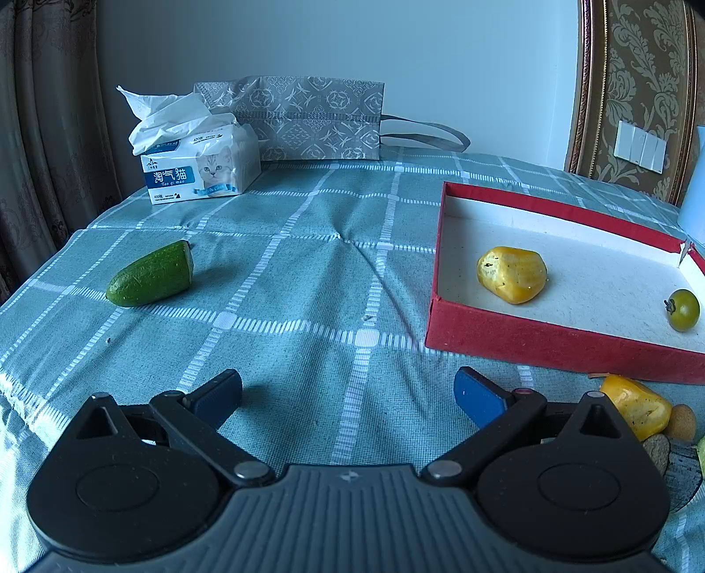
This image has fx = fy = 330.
Query: Estimate the distance from the camera to the tissue pack located at x=201, y=170.
Result: About 33.3 centimeters
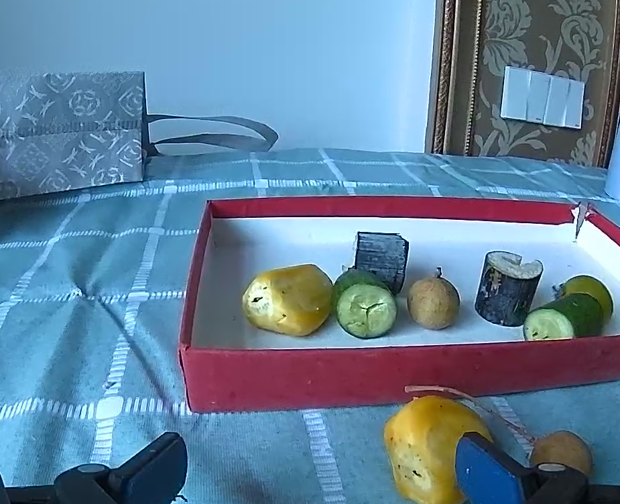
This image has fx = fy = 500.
Query: Estimate the distance from the camera to the red tray located at x=394, y=374.
Result: About 20.3 centimeters
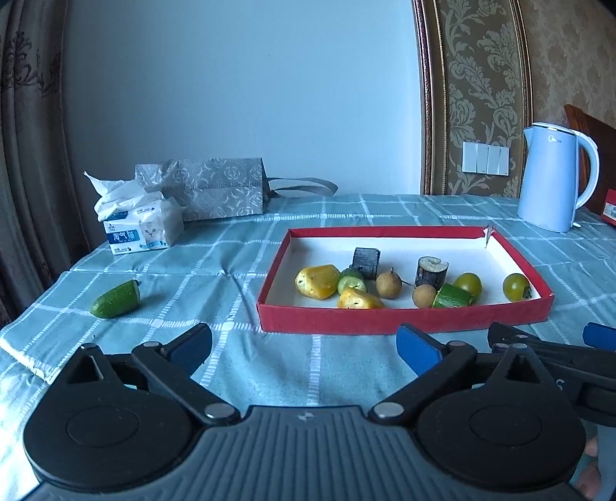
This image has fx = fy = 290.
Query: Estimate the distance from the camera to the grey gift bag located at x=216, y=189.
Result: About 56.4 centimeters
